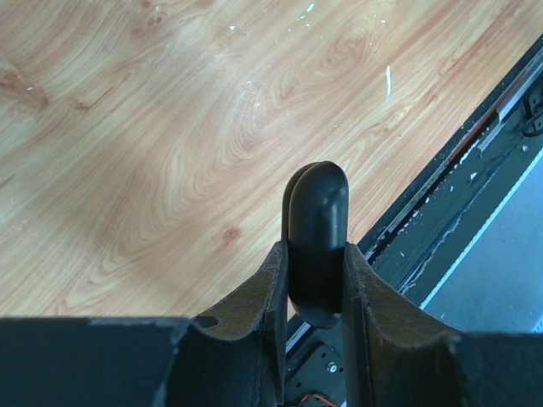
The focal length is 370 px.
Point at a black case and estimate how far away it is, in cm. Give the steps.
Location: (315, 203)
Edges: (311, 324), (317, 162)
Apparent size = sqrt((317 - 311)**2 + (324 - 162)**2) = 162 px
Physical size ~ 6.2 cm
Depth = focal length * physical size / apparent size = 370 * 6.2 / 162 = 14.2 cm
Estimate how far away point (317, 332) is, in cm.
40.0
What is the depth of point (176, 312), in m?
0.304
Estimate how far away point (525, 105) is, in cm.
50.0
